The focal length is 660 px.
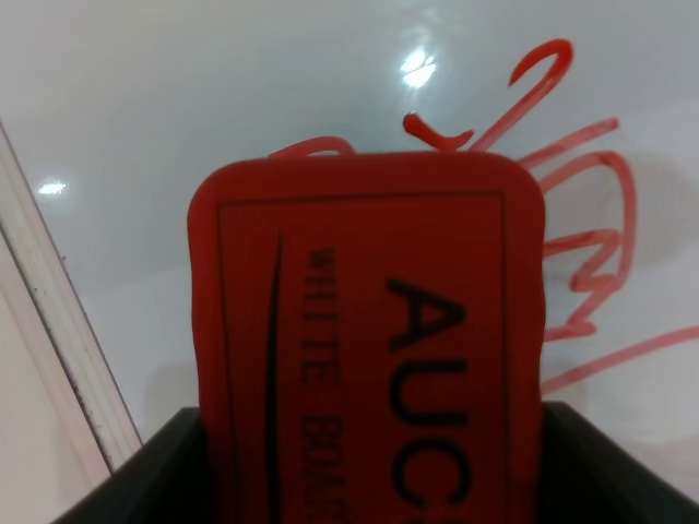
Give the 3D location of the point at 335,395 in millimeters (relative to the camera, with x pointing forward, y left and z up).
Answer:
(97, 2, -20)

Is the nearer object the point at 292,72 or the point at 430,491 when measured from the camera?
the point at 430,491

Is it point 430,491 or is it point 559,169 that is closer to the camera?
point 430,491

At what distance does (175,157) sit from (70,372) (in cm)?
6.3

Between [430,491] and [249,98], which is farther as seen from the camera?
[249,98]

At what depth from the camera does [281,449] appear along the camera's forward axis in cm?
9.7

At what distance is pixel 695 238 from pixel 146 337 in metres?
0.137

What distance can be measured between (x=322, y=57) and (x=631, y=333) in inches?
4.01

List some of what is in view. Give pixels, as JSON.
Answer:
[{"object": "red eraser", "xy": [367, 326]}]

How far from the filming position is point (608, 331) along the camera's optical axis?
0.551 feet

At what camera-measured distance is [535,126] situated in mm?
158

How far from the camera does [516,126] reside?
0.158 meters

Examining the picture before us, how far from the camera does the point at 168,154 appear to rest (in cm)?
15.8

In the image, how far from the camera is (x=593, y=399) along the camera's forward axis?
17.1 centimetres

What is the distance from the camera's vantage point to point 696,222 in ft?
0.529

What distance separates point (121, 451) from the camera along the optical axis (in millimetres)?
175

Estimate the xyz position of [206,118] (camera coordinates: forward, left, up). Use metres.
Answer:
(0.156, 0.033, 0.033)

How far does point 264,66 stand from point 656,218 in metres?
0.100
